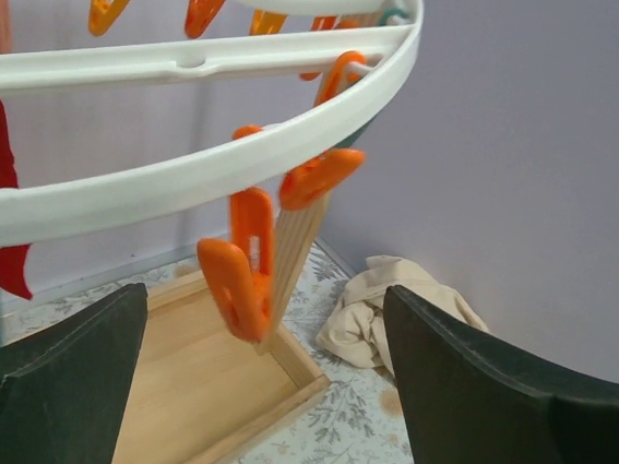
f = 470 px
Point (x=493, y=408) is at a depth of 8 cm.
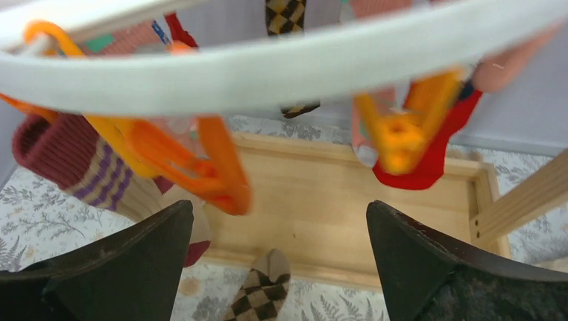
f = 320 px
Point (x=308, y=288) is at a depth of 51 cm.
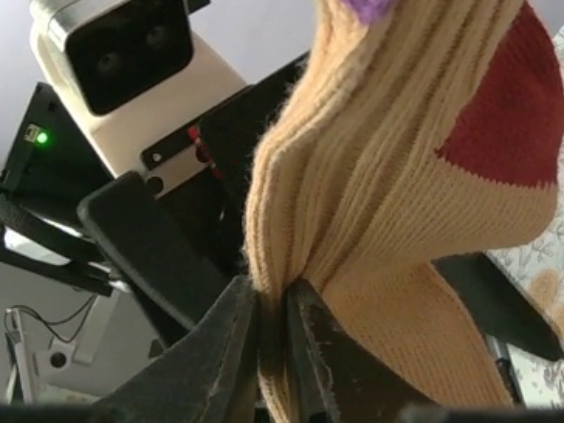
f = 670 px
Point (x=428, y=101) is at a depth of 12 cm.
